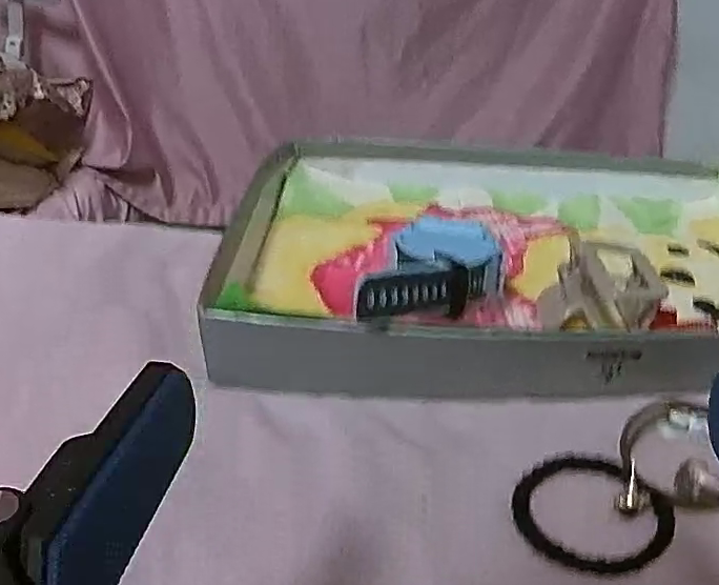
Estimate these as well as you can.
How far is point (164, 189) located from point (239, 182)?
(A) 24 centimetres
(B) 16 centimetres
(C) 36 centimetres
B
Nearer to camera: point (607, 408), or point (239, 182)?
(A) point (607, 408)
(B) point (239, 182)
A
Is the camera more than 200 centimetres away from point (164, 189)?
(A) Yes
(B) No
B
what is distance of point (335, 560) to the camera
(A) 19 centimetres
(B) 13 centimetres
A
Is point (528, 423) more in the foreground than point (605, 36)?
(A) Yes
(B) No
A
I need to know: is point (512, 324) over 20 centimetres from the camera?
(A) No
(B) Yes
B
